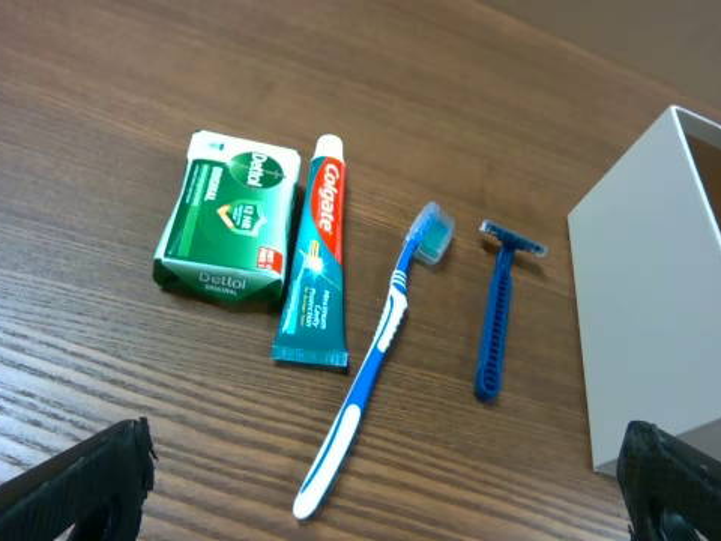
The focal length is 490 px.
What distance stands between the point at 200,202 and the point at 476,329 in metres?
0.156

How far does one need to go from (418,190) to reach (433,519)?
0.196 m

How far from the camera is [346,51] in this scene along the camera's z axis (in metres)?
0.392

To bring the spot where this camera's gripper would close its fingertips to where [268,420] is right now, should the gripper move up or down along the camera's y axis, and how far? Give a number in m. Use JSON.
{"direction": "down", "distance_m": 0.029}

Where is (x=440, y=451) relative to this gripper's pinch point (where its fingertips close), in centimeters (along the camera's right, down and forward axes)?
(3.2, 4.9, 12.5)

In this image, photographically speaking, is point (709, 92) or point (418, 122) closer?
point (418, 122)

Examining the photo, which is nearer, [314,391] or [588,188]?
[314,391]

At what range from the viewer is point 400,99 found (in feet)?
1.228

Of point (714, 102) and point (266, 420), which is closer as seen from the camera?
point (266, 420)

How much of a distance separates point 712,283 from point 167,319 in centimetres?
23.6

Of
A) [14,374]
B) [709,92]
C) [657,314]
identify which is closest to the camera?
[14,374]

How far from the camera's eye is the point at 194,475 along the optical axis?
0.188 m

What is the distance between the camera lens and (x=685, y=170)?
233 millimetres

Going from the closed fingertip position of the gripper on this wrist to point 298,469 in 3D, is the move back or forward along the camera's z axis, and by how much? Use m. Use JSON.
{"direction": "forward", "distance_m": 0.104}

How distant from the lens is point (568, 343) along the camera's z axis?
0.916 feet

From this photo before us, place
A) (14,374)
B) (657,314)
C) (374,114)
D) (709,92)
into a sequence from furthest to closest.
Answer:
(709,92) → (374,114) → (657,314) → (14,374)

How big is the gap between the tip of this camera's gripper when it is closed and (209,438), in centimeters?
12.6

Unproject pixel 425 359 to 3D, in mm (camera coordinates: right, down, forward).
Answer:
(33, 45, 246)

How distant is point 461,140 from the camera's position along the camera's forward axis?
1.204 feet

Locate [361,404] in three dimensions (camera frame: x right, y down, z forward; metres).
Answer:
(0.001, 0.058, 0.212)

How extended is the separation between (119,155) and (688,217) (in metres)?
0.290

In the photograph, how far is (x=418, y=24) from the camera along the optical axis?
45.6 cm

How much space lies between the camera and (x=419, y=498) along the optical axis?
0.206 m

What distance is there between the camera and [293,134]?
316mm

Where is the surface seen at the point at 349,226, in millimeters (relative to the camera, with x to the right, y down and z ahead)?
(-6, -26, 284)

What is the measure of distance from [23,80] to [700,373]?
36.7cm

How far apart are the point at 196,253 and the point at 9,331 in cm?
7.6
